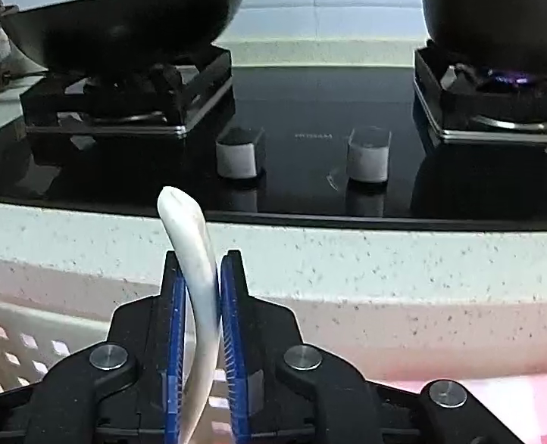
Between the spot at pixel (85,144) and the spot at pixel (325,29), what's closest to the camera?
=> the spot at pixel (85,144)
How far away from the viewer does the spot at pixel (1,258) sit?
=> 29.2 cm
Can you tell if the spot at pixel (276,16) is closer to the camera than the spot at pixel (28,36)?
=> no
Which has the larger depth value, the spot at pixel (451,138) or the spot at pixel (391,243)?
=> the spot at pixel (451,138)
What's the as-the-crow-flies distance from the spot at pixel (391,243) to the spot at pixel (451,138)?
=> 18.1 cm
distance the spot at pixel (85,144) and the spot at pixel (1,258)
=> 19.9 cm
